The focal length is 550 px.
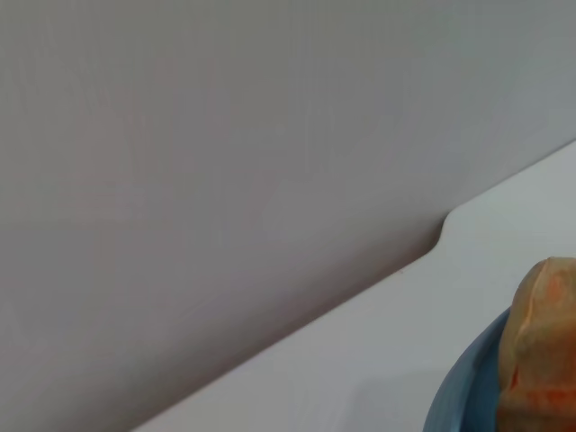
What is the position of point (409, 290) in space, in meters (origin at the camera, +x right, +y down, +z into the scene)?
(0.089, 0.050, 0.381)

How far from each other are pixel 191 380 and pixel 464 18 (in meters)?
0.278

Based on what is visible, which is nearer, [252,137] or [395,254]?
[252,137]

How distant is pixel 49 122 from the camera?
21.2cm

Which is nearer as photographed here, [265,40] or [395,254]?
[265,40]

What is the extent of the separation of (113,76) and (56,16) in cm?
3.1

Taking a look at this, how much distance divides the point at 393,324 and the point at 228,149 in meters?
0.169

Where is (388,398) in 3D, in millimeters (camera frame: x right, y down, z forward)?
(62, 105, 321)

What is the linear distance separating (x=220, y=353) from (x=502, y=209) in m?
0.252

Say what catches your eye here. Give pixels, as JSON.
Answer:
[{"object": "bread", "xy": [544, 352]}]

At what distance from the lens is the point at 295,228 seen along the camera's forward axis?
0.336 m

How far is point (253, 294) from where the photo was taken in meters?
0.346

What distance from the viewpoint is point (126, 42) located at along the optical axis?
212 millimetres

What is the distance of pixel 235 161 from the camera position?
0.910ft

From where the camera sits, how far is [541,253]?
406mm

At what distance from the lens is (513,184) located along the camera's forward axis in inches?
18.35

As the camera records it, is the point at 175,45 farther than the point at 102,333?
No

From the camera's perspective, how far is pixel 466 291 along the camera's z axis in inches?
14.98
